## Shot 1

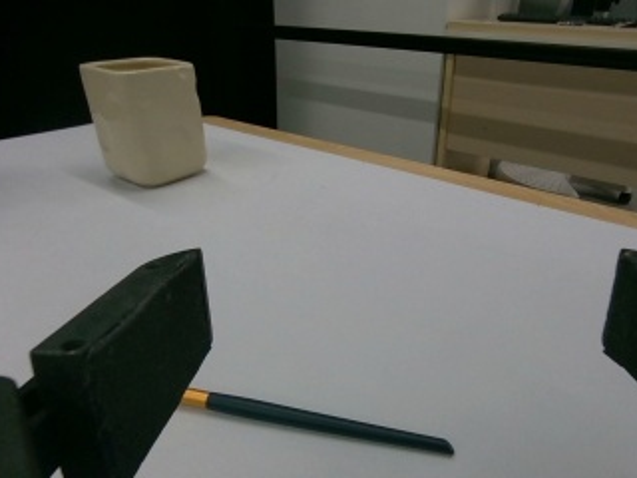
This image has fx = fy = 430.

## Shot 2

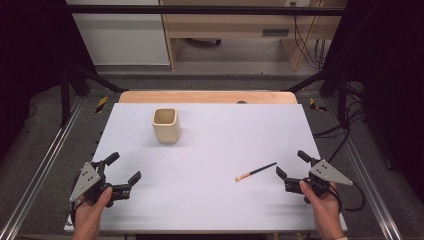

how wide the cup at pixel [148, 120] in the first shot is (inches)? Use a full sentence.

The cup at pixel [148, 120] in the first shot is roughly 3.8 in across.

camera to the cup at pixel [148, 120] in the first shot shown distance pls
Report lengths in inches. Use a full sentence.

Along the camera's viewing axis, the cup at pixel [148, 120] in the first shot shown is 15.2 in out.

